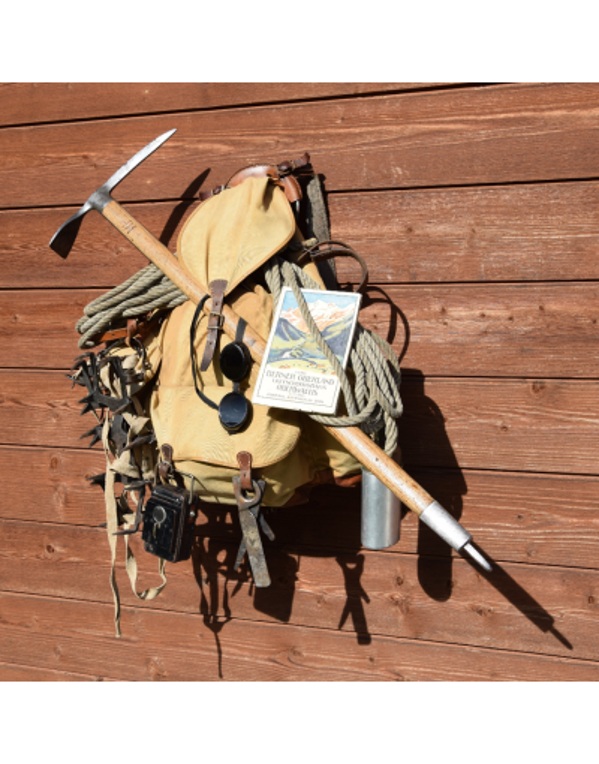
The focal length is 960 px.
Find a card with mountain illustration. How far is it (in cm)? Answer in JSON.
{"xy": [303, 352], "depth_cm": 143.4}
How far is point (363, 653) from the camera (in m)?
1.765
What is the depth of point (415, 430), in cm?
166.2
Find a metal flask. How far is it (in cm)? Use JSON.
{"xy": [379, 514], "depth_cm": 149.3}
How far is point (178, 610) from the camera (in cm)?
187.4
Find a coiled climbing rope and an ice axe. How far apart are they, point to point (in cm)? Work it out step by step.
Coiled climbing rope: pixel (280, 273), depth: about 150.8 cm
Ice axe: pixel (256, 349), depth: about 146.3 cm
Gap across the image: about 12.7 cm
Depth gap = 150.8 - 146.3 = 4.5 cm
Straight-line distance = sqrt(gap across the image^2 + depth gap^2) = sqrt(12.7^2 + 4.5^2) = 13.5 cm
